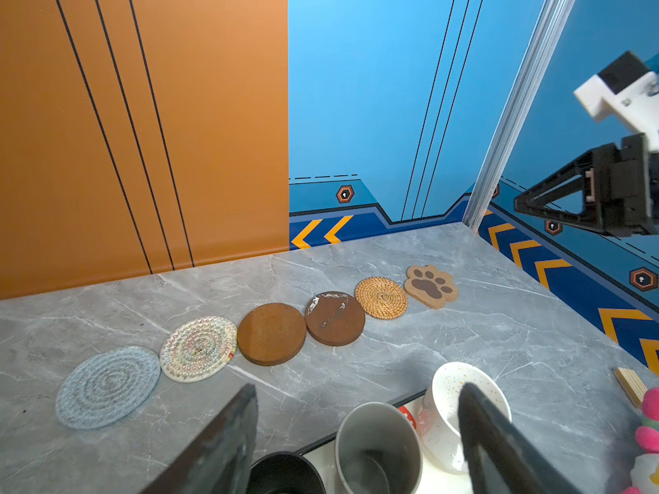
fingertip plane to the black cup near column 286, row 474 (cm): 8.7
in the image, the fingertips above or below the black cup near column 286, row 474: above
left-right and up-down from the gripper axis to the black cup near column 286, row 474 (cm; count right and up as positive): [-7.0, -22.5]
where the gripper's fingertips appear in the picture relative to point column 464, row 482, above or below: above
